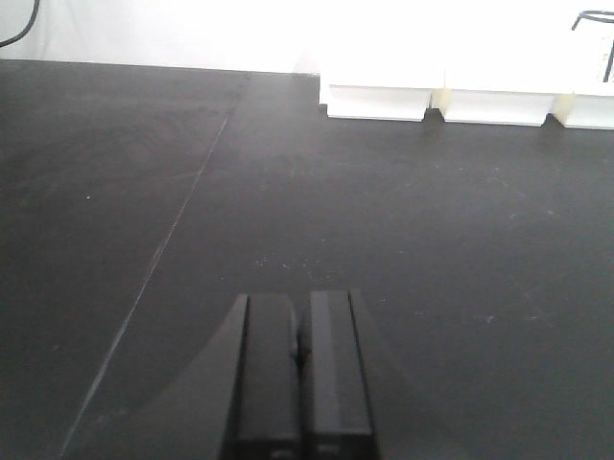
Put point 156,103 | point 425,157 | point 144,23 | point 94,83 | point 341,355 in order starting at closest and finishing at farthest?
point 341,355 → point 425,157 → point 156,103 → point 94,83 → point 144,23

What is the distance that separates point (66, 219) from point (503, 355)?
361 mm

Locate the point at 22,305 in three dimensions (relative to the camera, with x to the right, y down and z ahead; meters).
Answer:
(-0.189, 0.066, 0.327)

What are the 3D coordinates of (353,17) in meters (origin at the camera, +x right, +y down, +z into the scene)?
(0.090, -0.305, 0.753)

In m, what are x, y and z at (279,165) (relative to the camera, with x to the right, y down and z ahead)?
(-0.019, -0.049, 0.518)

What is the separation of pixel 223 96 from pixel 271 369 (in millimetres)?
657

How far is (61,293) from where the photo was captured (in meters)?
0.338

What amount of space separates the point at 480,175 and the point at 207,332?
344 millimetres

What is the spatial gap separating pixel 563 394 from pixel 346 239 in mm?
188

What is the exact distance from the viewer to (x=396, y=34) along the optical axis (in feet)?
2.488

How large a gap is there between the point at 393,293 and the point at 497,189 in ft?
0.685

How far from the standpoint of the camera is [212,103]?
679mm

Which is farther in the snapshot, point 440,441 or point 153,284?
point 153,284

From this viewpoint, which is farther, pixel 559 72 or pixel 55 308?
pixel 559 72

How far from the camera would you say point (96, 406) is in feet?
0.862

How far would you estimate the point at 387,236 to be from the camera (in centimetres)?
40.9

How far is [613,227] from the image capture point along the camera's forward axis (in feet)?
1.412

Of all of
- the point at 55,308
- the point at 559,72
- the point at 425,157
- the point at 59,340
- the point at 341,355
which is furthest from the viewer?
the point at 559,72

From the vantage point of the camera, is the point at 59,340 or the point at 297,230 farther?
the point at 297,230

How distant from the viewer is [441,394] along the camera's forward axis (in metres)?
0.275

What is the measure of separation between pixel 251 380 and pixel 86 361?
9.67 inches

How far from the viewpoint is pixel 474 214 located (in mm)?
442

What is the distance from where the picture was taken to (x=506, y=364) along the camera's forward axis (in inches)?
11.60
